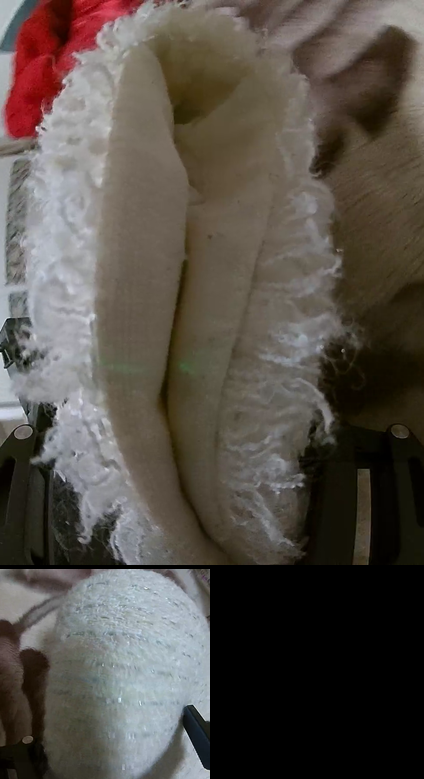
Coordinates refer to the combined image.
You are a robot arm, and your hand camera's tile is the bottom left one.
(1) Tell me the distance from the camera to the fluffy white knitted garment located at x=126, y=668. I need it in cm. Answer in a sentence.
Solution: It's roughly 8.4cm from the lens.
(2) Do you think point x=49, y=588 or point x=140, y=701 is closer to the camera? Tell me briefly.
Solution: point x=140, y=701
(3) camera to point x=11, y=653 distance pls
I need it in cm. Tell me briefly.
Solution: Maybe 15.9cm.
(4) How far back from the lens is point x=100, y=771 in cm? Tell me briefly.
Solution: Close to 8.1cm.
